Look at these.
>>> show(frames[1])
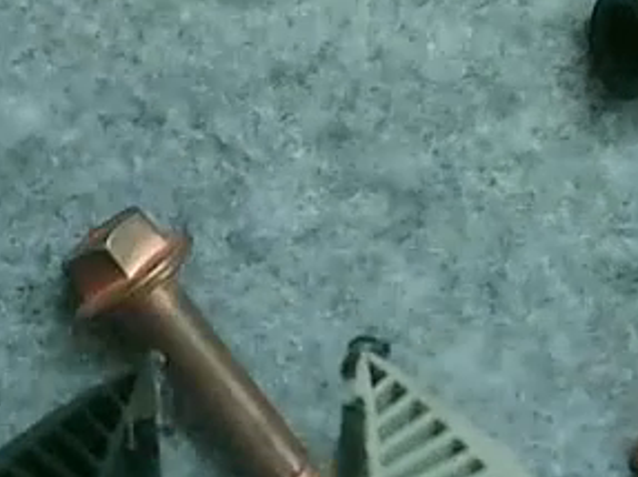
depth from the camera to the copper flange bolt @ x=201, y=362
Measured from the camera, the copper flange bolt @ x=201, y=362 is 0.144 m away.
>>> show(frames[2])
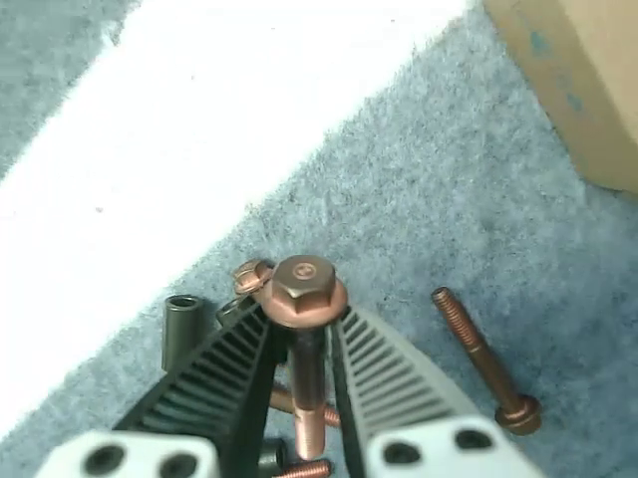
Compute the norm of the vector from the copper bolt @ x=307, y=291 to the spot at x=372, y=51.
The copper bolt @ x=307, y=291 and the spot at x=372, y=51 sit about 0.122 m from each other.
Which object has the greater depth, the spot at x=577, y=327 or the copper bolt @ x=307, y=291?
As for the spot at x=577, y=327 and the copper bolt @ x=307, y=291, the farther away is the spot at x=577, y=327.
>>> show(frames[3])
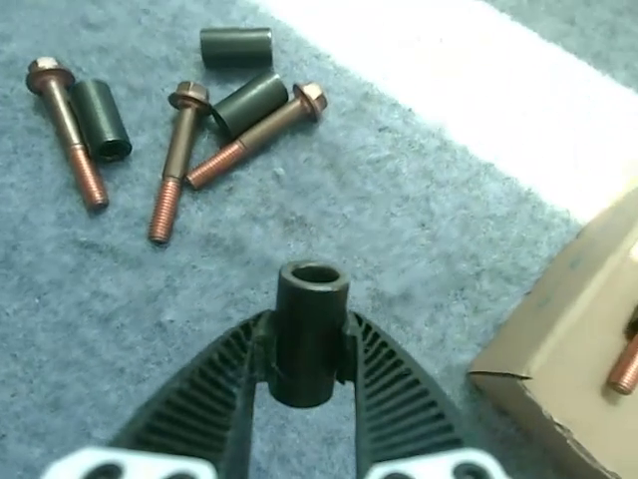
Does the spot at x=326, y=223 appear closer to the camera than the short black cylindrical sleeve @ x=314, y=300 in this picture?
No.
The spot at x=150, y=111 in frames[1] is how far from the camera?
From where the picture was taken, the spot at x=150, y=111 in frames[1] is about 0.150 m away.
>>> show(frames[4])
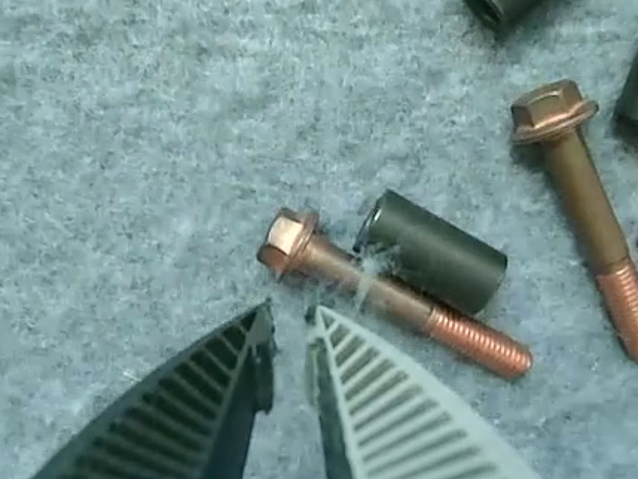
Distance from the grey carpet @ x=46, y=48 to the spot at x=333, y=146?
The Euclidean distance from the spot at x=333, y=146 to the grey carpet @ x=46, y=48 measures 0.080 m.
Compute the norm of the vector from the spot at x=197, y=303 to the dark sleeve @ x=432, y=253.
Between the spot at x=197, y=303 and the dark sleeve @ x=432, y=253, the distance is 0.064 m.
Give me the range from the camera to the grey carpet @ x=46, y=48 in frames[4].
The camera depth at the grey carpet @ x=46, y=48 in frames[4] is 0.174 m.
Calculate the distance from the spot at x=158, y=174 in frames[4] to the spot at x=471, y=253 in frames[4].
The spot at x=158, y=174 in frames[4] and the spot at x=471, y=253 in frames[4] are 0.083 m apart.
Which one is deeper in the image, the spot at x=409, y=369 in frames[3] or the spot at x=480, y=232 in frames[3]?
Looking at the spot at x=480, y=232 in frames[3] and the spot at x=409, y=369 in frames[3], the one further back is the spot at x=480, y=232 in frames[3].
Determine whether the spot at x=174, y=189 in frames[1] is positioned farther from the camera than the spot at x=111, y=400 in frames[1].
Yes.
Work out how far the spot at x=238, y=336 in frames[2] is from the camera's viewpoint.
The spot at x=238, y=336 in frames[2] sits 0.107 m from the camera.
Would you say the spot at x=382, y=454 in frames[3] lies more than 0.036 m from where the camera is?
Yes.
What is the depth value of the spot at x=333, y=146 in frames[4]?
The camera is separated from the spot at x=333, y=146 in frames[4] by 0.174 m.
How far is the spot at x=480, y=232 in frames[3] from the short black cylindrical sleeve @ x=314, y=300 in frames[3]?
Straight-line distance, the spot at x=480, y=232 in frames[3] to the short black cylindrical sleeve @ x=314, y=300 in frames[3]: 0.128 m.
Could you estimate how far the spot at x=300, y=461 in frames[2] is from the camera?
The range from the camera to the spot at x=300, y=461 in frames[2] is 0.229 m.
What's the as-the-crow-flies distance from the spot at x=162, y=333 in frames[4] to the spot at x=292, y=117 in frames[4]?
The spot at x=162, y=333 in frames[4] and the spot at x=292, y=117 in frames[4] sit about 0.068 m from each other.
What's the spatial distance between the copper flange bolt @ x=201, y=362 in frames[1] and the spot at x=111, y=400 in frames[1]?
Measured point to point, the copper flange bolt @ x=201, y=362 in frames[1] and the spot at x=111, y=400 in frames[1] are 0.023 m apart.
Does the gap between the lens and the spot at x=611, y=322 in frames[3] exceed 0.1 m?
Yes.
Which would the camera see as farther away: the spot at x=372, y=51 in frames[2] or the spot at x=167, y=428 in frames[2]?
Measured from the camera, the farther of the spot at x=372, y=51 in frames[2] and the spot at x=167, y=428 in frames[2] is the spot at x=372, y=51 in frames[2].
